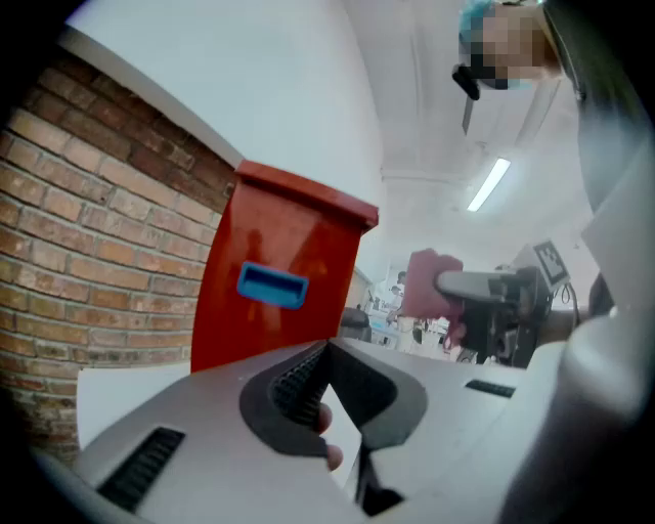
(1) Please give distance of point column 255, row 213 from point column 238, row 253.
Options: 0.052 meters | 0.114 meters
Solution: 0.052 meters
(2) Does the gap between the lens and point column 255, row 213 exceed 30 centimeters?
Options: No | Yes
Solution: No
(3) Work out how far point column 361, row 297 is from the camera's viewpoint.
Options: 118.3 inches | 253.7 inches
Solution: 118.3 inches
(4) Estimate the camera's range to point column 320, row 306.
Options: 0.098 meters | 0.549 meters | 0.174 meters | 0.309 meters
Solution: 0.174 meters
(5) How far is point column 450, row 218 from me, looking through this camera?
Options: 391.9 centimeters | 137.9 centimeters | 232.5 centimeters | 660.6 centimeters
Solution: 232.5 centimeters
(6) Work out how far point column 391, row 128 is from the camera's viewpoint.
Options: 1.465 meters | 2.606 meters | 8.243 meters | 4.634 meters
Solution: 1.465 meters
